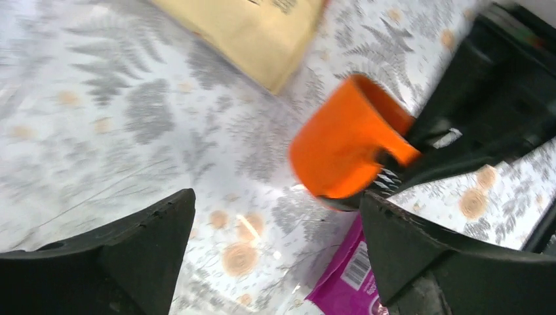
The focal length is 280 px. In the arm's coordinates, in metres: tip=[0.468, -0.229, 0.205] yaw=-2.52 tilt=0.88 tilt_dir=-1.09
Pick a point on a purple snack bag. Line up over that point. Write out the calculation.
Purple snack bag: pixel (344, 294)
Going straight down, the gripper lands at: (250, 175)
Offset right in the image ≈ 0.097 m
Offset up in the image ≈ -0.126 m
Image right, in the arm's axes = (cos(yaw), sin(yaw)) = (cos(-2.52), sin(-2.52)) = (-0.813, -0.582)
Image up, in the arm's axes = (-sin(yaw), cos(yaw)) = (0.582, -0.813)
Move = offset right × image right + offset up × image up = 0.097 × (-0.813, -0.582) + (-0.126) × (0.582, -0.813) = (-0.152, 0.046) m
Target = tip + move = (0.468, -0.229) + (-0.152, 0.046) = (0.316, -0.183) m
Distance to move = √((-0.152)² + 0.046²) = 0.159 m
Lined up already (within 0.02 m)? 0.159 ≥ 0.02, so no
